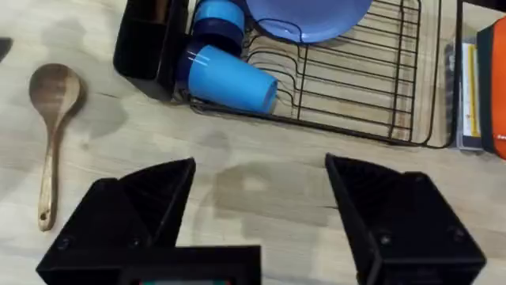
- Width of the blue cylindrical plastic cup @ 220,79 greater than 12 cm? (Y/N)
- N
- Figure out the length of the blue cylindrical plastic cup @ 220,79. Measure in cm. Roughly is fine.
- Somewhere around 13 cm.
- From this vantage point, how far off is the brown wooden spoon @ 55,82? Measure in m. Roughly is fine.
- Around 0.43 m.
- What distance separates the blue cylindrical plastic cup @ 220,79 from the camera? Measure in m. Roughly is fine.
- It's roughly 0.37 m from the lens.
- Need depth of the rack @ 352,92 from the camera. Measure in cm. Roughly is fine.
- It's 49 cm away.
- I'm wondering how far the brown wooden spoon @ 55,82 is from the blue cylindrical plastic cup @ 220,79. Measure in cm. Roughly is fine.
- Straight line: 26 cm.
